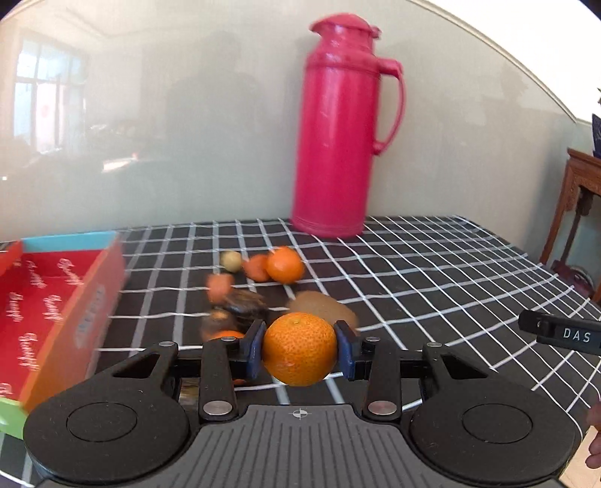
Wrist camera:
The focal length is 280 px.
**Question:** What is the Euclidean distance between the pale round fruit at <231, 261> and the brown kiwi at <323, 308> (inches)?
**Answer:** About 5.9 inches

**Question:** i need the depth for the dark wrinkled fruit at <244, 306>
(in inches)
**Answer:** About 9.4 inches

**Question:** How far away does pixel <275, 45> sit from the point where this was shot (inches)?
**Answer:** About 15.8 inches

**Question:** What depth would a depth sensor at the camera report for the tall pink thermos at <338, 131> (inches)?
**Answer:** About 15.7 inches

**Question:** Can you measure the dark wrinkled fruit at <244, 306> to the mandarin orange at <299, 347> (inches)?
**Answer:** About 5.3 inches

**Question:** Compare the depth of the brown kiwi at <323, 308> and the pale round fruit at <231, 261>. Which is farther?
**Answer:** The pale round fruit

